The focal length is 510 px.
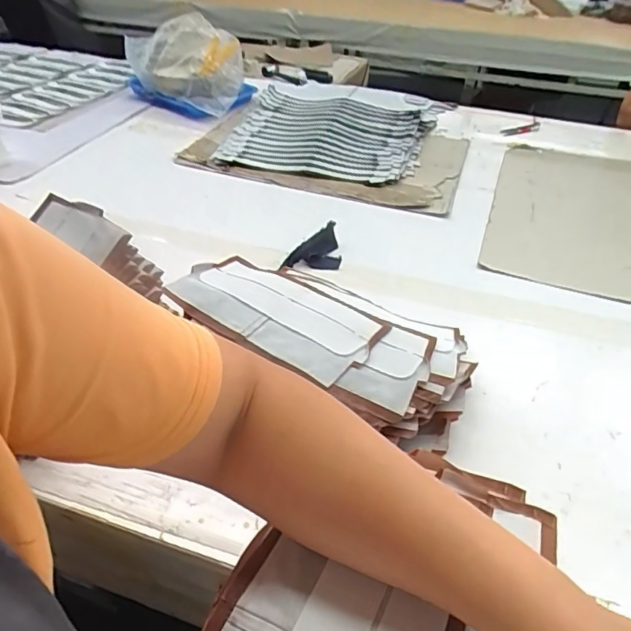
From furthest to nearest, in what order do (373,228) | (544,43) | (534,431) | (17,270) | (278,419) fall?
(544,43), (373,228), (534,431), (278,419), (17,270)

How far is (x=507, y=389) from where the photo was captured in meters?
0.585

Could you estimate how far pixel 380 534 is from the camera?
10.39 inches

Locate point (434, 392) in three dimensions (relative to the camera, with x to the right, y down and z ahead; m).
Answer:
(0.116, 0.075, 0.495)

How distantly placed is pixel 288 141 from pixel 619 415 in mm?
793

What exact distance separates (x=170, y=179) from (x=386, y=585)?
0.897 metres

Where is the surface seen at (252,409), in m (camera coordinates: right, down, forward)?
(-0.036, 0.054, 0.295)

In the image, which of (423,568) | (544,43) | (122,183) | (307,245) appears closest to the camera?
(423,568)

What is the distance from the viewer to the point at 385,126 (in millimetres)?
1053

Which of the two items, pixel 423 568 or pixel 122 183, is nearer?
pixel 423 568

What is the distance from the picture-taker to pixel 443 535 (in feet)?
0.828

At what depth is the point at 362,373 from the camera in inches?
19.68

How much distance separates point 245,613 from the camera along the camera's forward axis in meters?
0.281

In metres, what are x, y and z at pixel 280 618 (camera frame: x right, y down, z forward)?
(-0.019, 0.164, 0.277)

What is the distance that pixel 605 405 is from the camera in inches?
22.21

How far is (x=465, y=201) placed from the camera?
929 mm

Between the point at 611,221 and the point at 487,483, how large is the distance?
73.2 centimetres

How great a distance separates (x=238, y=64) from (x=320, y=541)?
1.161 meters

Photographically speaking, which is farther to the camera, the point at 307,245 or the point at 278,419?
the point at 307,245

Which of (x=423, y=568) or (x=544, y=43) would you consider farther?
(x=544, y=43)

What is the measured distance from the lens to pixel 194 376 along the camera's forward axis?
0.879ft

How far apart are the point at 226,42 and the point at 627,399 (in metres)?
1.035

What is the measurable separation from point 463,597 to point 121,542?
332 mm
